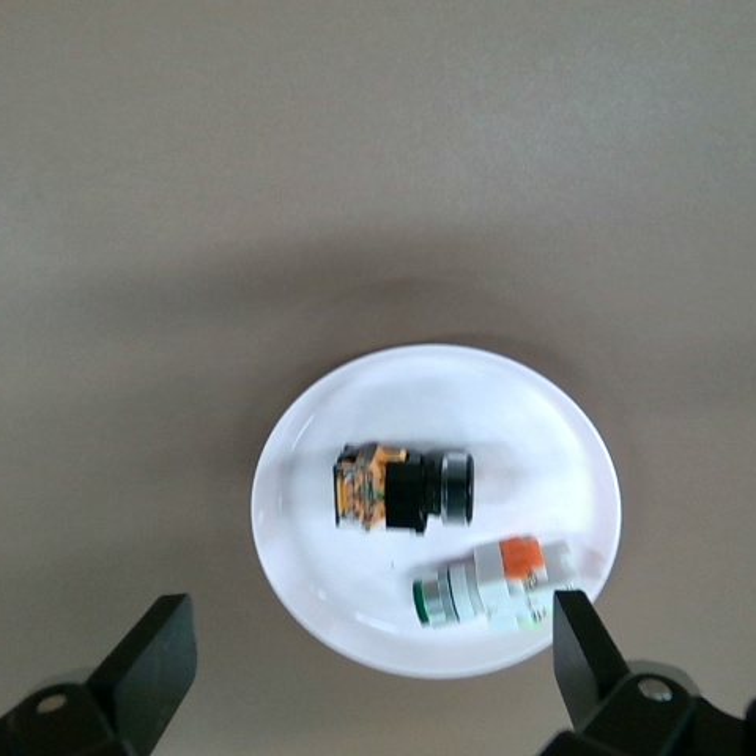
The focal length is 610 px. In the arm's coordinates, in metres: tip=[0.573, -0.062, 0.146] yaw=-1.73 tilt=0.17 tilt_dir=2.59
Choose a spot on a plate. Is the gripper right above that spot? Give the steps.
Plate: at (424, 408)
Going straight down, the gripper lands at: (407, 419)
Gap right in the picture ≈ 0.008 m
Gap up in the picture ≈ 0.005 m
Picture right, in the arm's axes = (cos(yaw), sin(yaw)) = (cos(-1.73), sin(-1.73)) = (-0.159, -0.987)
Picture up, in the arm's axes = (-sin(yaw), cos(yaw)) = (0.987, -0.159)
Move = gap right × picture right + gap up × picture up = 0.008 × (-0.159, -0.987) + 0.005 × (0.987, -0.159) = (0.004, -0.009) m
New position = tip + move = (0.573, -0.062) + (0.004, -0.009) = (0.577, -0.071) m
Length of the move = √(0.004² + (-0.009)²) = 0.010 m
Lined up (within 0.02 m)? 0.010 < 0.02, so yes
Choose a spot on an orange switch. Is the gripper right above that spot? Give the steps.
Orange switch: at (403, 487)
Going straight down, the gripper lands at: (407, 419)
Gap right in the picture ≈ 0.000 m
Gap up in the picture ≈ -0.024 m
Picture right, in the arm's axes = (cos(yaw), sin(yaw)) = (cos(-1.73), sin(-1.73)) = (-0.159, -0.987)
Picture up, in the arm's axes = (-sin(yaw), cos(yaw)) = (0.987, -0.159)
Move = gap right × picture right + gap up × picture up = 0.000 × (-0.159, -0.987) + (-0.024) × (0.987, -0.159) = (-0.024, 0.004) m
New position = tip + move = (0.573, -0.062) + (-0.024, 0.004) = (0.549, -0.058) m
Length of the move = √((-0.024)² + 0.004²) = 0.024 m
Lined up (within 0.02 m)? 0.024 ≥ 0.02, so no
